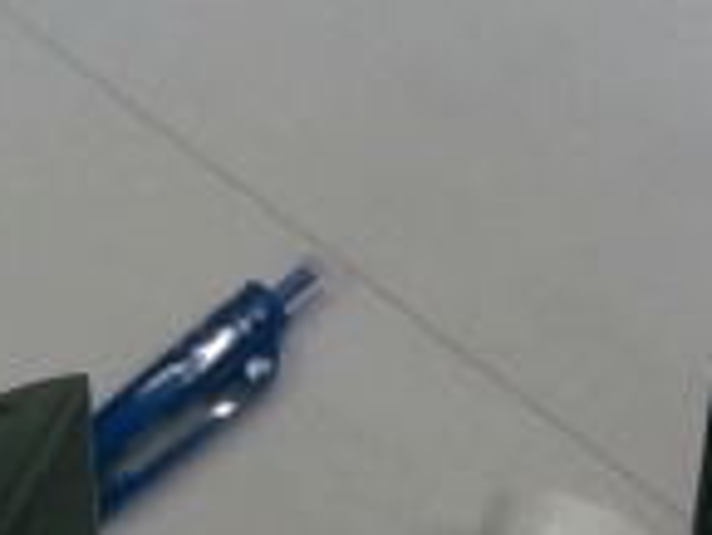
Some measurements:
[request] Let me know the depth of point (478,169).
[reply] 207 mm
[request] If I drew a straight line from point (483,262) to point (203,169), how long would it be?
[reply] 58 mm
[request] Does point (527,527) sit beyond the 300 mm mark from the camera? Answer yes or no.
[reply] no
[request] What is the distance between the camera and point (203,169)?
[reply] 211 mm
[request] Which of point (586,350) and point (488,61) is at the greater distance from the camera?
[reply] point (488,61)
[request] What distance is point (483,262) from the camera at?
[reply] 194 mm
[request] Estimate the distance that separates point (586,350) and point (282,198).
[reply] 64 mm
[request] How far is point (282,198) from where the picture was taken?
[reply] 206 mm
